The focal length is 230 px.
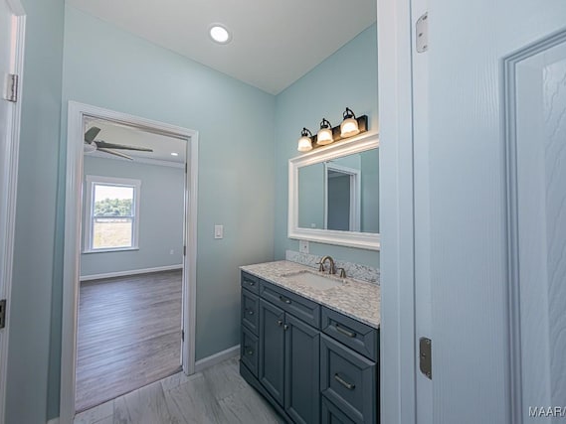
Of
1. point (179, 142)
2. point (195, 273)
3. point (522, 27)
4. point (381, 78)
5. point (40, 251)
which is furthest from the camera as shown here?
point (179, 142)

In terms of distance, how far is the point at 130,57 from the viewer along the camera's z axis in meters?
1.71

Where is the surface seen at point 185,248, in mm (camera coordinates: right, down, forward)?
(-875, 328, 2000)

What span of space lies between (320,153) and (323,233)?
2.35 ft

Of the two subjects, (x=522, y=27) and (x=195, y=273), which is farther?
(x=195, y=273)

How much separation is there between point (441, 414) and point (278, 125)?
252 cm

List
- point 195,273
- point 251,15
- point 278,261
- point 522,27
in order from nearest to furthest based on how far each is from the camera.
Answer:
point 522,27 < point 251,15 < point 195,273 < point 278,261

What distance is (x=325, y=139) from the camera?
1.90 m

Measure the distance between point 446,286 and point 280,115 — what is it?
2.42m

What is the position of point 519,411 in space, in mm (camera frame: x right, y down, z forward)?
(402, 340, 405)

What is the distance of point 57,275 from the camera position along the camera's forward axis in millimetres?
1397

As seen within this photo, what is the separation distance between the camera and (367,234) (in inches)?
66.5

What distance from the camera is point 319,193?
6.89 feet

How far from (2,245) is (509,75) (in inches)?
60.3

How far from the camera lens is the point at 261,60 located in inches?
80.2

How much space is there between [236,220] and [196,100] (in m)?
1.17

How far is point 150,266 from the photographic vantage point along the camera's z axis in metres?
5.20

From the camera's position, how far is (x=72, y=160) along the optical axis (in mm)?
1443

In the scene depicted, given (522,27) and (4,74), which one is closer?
(522,27)

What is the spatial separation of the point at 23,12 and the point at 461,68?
155 cm

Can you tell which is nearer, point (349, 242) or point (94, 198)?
point (349, 242)

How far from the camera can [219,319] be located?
216cm

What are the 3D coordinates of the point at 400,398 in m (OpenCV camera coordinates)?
(0.31, 0.50, 0.62)
